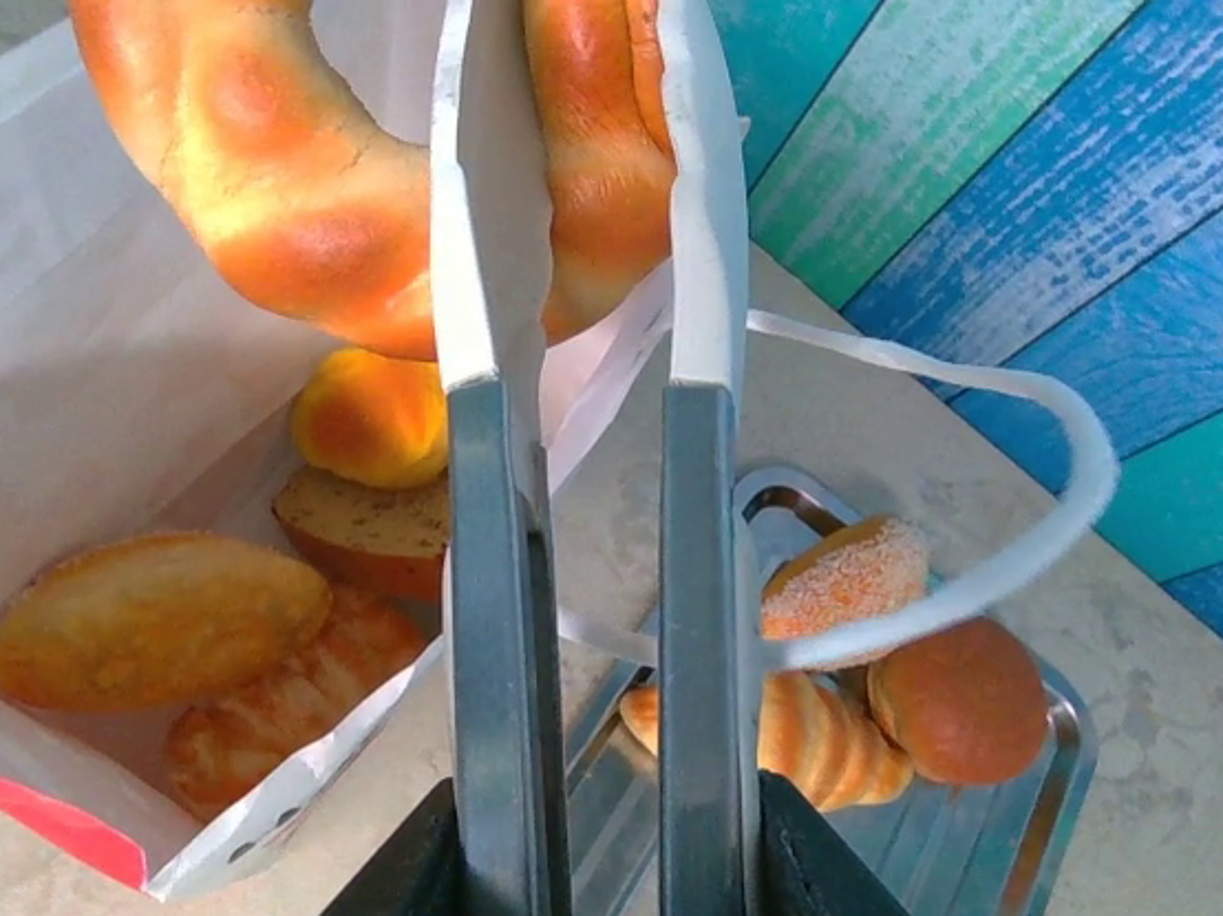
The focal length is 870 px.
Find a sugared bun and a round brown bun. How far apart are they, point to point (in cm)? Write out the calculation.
Sugared bun: at (866, 572), depth ≈ 42.8 cm
Round brown bun: at (959, 696), depth ≈ 43.4 cm
Offset in the image plane ≈ 8.0 cm
Depth offset = 43.4 - 42.8 = 0.6 cm
Distance = √(offset in the image plane² + depth offset²) = √(8.0² + 0.6²) = 8.0 cm
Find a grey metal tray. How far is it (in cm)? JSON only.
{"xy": [968, 859], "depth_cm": 45.4}
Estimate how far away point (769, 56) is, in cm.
48.3
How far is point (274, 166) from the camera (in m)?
0.124
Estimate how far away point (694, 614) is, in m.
0.082
